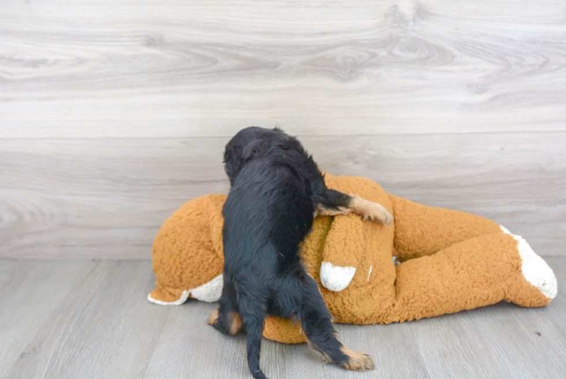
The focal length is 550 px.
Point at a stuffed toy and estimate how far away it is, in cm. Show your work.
Position in the image: (367, 260)
Opposite edges: (153, 254), (552, 272)
Size in pixels = sqrt((552 - 153)^2 + (272 - 254)^2) = 399 px
Real size: about 60.0 cm
Depth = focal length * real size / size in pixels = 550 * 60.0 / 399 = 82.7 cm
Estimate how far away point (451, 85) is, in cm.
95.9
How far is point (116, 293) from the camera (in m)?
0.953
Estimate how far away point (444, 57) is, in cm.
94.7
